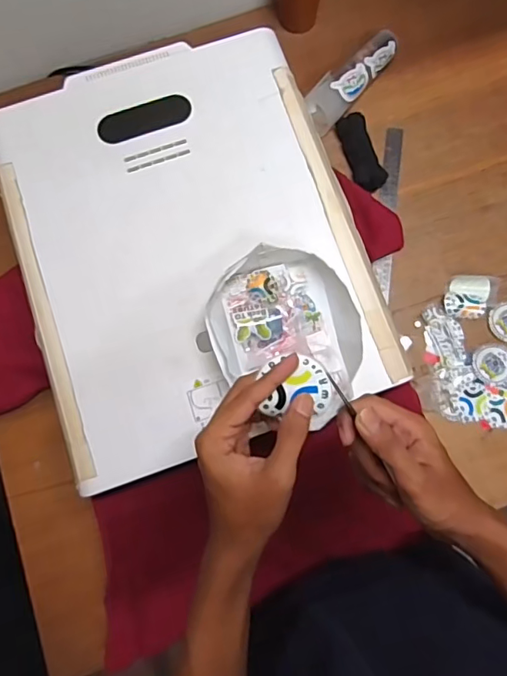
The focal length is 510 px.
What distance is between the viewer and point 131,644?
0.670 metres

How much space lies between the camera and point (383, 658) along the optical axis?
38.2cm

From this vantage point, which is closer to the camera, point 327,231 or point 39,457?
point 327,231

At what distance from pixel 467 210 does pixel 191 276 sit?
1.544ft

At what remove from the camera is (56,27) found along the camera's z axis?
3.022 feet

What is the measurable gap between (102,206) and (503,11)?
2.560ft

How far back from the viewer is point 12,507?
2.399 ft

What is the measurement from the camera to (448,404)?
0.728 m

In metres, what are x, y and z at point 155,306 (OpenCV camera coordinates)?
(-0.116, -0.038, 0.602)

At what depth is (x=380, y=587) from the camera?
0.493 metres

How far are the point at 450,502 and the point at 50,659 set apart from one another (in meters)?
0.598

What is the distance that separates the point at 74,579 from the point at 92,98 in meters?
0.662

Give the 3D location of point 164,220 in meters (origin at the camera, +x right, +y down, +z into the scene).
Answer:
(-0.110, -0.145, 0.622)

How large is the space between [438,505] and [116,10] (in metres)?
0.985

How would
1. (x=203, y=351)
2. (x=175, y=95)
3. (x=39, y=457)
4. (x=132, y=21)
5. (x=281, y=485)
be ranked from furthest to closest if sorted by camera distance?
1. (x=132, y=21)
2. (x=39, y=457)
3. (x=175, y=95)
4. (x=203, y=351)
5. (x=281, y=485)

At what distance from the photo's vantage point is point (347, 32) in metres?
0.854

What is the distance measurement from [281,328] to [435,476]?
0.816ft

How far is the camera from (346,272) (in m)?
0.600

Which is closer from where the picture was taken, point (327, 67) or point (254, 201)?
point (254, 201)

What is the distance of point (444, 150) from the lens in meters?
0.797

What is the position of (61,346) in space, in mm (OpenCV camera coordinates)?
(-224, 9, 601)

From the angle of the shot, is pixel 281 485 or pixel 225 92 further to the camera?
pixel 225 92

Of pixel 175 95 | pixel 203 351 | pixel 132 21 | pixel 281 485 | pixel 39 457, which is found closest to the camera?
pixel 281 485
